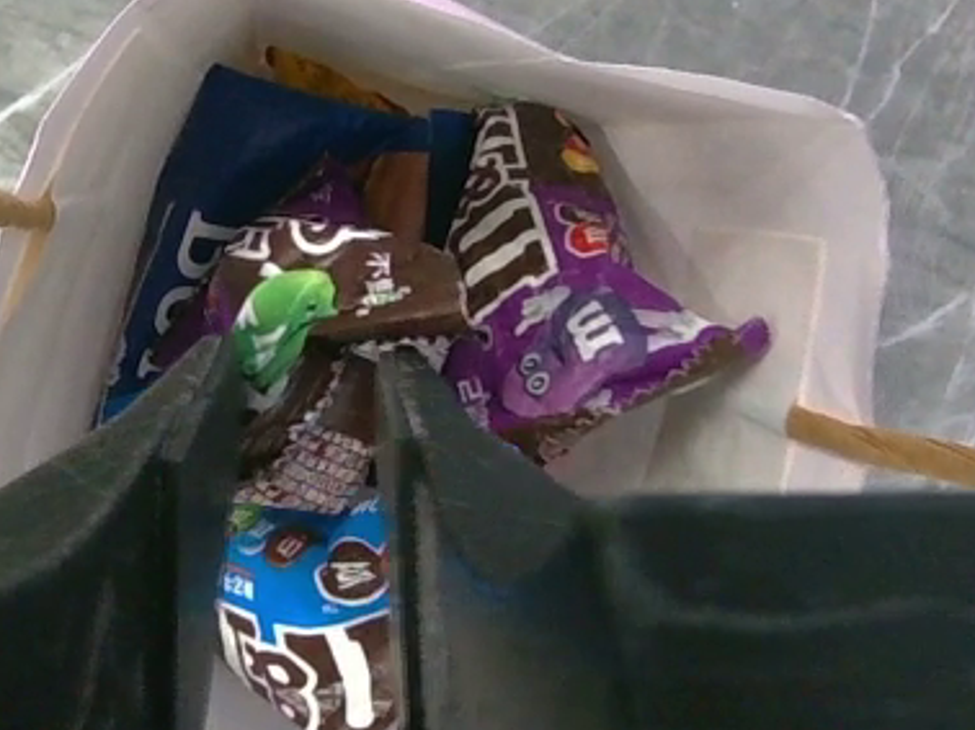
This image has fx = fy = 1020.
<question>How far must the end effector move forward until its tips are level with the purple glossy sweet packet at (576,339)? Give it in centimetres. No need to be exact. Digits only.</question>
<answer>1</answer>
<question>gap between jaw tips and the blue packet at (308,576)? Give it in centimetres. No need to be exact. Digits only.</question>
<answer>5</answer>
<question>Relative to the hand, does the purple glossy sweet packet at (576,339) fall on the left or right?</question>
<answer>right</answer>
